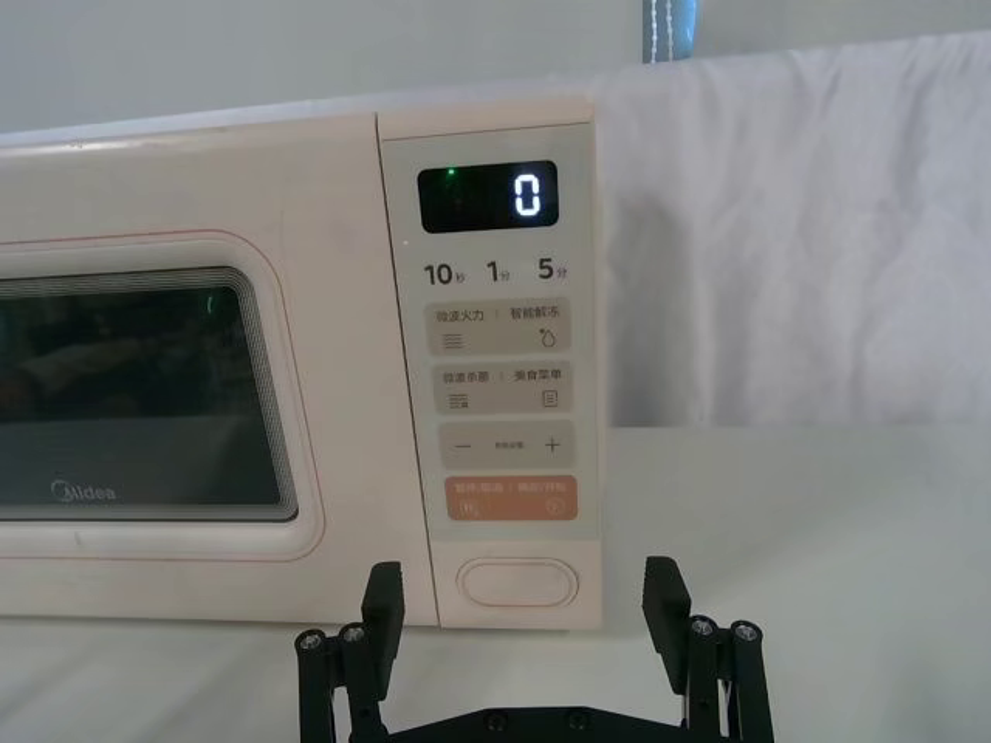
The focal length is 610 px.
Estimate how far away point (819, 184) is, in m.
0.527
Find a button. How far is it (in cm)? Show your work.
Pixel: (519, 582)
Edges: (457, 582), (578, 582)
Span in the image = 578 − 457 = 121 px
Physical span ≈ 5.7 cm
Depth = focal length × physical span ÷ span in the image = 610 × 5.7 ÷ 121 = 28.7 cm
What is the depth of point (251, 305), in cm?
25.8
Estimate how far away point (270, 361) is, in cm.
26.6
